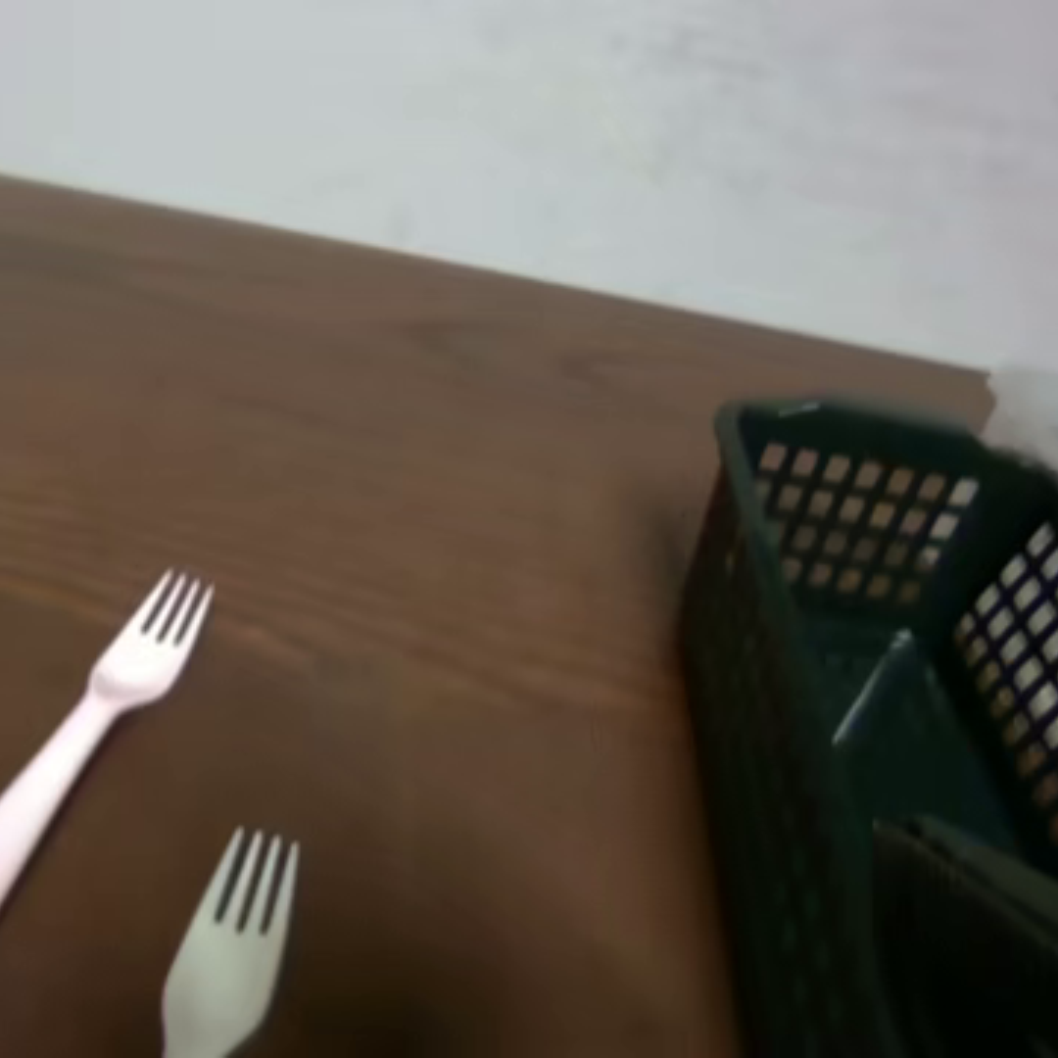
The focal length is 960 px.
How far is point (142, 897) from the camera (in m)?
0.252
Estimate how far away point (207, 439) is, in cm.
41.5
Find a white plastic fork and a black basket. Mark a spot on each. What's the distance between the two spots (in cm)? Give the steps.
White plastic fork: pixel (221, 974), depth ≈ 24.0 cm
Black basket: pixel (941, 665), depth ≈ 36.4 cm
Difference across the image ≈ 25.9 cm
Depth difference = 36.4 - 24.0 = 12.4 cm
Straight-line distance = √(difference across the image² + depth difference²) = √(25.9² + 12.4²) = 28.7 cm
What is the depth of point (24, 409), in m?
0.410
